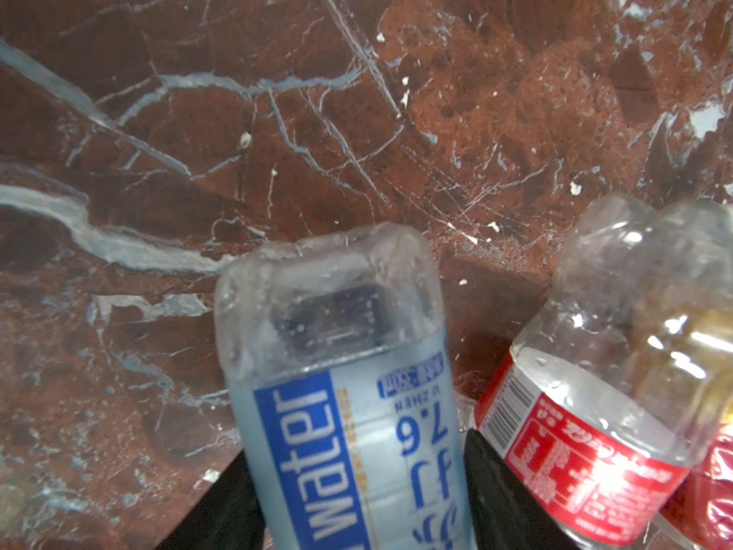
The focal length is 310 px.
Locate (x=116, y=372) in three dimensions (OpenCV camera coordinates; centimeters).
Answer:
(-8.8, 3.2, 10.8)

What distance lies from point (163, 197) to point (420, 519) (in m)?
0.115

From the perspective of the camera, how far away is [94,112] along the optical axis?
95mm

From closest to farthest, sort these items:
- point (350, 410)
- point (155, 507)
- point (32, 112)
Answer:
point (350, 410) → point (32, 112) → point (155, 507)

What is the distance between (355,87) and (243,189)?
5.2cm

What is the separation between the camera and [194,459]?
11.9 cm

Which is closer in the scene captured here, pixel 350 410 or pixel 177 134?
pixel 350 410

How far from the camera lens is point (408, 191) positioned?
0.395ft

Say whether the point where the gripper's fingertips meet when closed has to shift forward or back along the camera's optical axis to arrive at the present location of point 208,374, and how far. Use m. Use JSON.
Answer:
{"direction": "forward", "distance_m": 0.021}

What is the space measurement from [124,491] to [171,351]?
0.054 meters

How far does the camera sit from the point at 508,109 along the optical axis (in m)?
0.124

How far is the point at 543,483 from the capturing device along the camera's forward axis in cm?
10.0

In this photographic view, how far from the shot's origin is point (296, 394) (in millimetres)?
64

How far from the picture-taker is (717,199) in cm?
15.7

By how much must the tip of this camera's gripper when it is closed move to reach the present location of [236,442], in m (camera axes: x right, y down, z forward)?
(-0.051, 0.011, 0.028)

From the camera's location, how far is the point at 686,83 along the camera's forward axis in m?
0.141

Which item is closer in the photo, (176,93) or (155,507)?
(176,93)

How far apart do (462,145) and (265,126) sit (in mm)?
75

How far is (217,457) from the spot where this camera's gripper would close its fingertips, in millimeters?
66

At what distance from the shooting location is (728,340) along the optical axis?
0.087 m

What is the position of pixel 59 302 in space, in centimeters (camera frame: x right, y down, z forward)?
(-10.0, 0.8, 10.1)

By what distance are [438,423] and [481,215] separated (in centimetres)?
8.6

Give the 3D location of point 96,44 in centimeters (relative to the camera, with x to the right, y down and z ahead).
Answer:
(-8.1, -6.5, 9.2)

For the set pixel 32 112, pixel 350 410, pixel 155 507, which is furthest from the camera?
pixel 155 507

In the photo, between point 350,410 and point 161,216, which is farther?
point 161,216

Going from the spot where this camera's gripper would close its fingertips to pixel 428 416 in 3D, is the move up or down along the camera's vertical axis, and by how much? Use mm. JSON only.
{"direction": "up", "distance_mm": 21}

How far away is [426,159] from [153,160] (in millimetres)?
95
